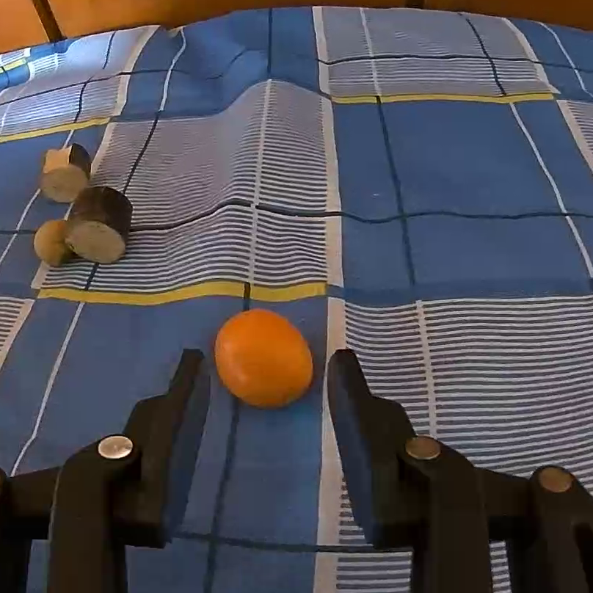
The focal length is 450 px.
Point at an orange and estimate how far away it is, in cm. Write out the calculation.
Location: (263, 357)
Edges: (234, 316), (290, 401)
Size in the image = sqrt((290 - 234)**2 + (401 - 316)**2) = 102 px
Real size ~ 3.9 cm
Distance from the camera = focal length * real size / size in the image = 450 * 3.9 / 102 = 17.2 cm
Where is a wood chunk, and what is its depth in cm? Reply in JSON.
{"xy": [63, 168], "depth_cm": 26.3}
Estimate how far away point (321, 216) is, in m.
0.23
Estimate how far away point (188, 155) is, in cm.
28.9
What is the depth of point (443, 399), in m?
0.16
